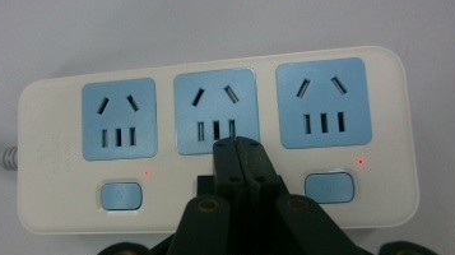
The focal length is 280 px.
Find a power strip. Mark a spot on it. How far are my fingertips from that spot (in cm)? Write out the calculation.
Where the fingertips would meet: at (237, 157), depth ≈ 11.2 cm
Power strip: at (121, 129), depth ≈ 11.7 cm
Forward = object depth − fingertip depth = 11.7 − 11.2 = 0.5 cm
Right of the fingertips ≈ -4.9 cm
Down from the fingertips ≈ -1.2 cm
Total distance = √(forward² + right² + down²) = √(0.5² + (-4.9)² + (-1.2)²) = 5.1 cm
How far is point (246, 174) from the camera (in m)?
0.08
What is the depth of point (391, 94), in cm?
10.5
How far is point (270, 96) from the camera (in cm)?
11.0
